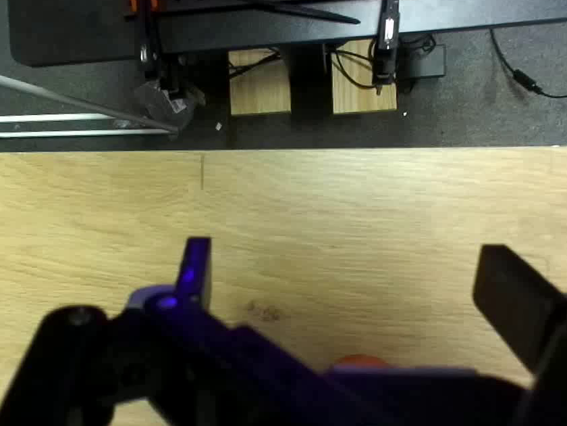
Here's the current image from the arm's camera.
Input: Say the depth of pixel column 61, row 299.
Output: About 40.2 centimeters.
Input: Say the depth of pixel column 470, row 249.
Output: About 36.4 centimeters.
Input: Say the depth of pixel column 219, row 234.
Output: About 38.3 centimeters.
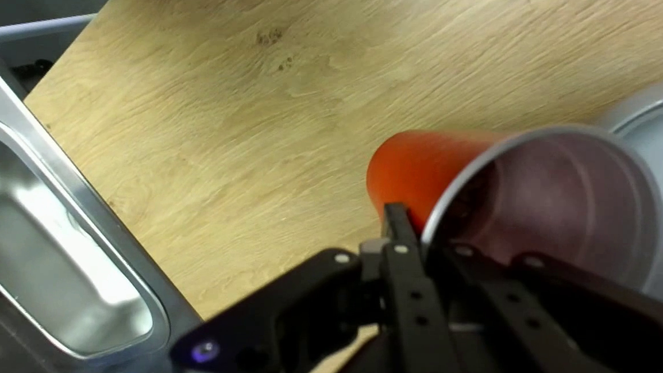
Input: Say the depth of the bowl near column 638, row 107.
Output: About 29.1 centimeters.
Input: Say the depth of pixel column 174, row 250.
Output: About 57.3 centimeters.
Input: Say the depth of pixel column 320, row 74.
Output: About 38.6 centimeters.
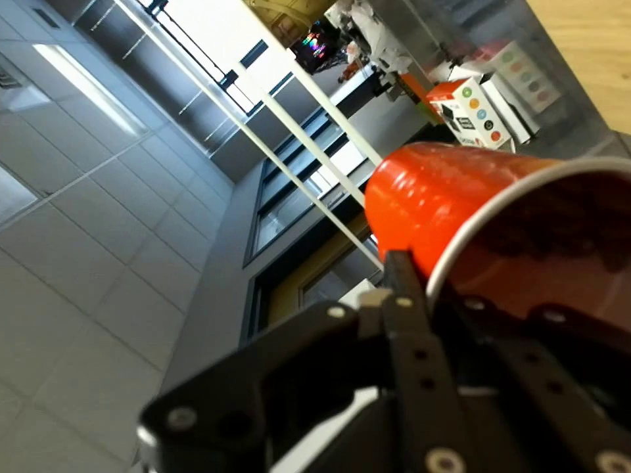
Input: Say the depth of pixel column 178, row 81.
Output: About 534.7 centimeters.
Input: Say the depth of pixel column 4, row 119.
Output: About 287.3 centimeters.
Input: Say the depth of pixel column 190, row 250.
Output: About 361.2 centimeters.
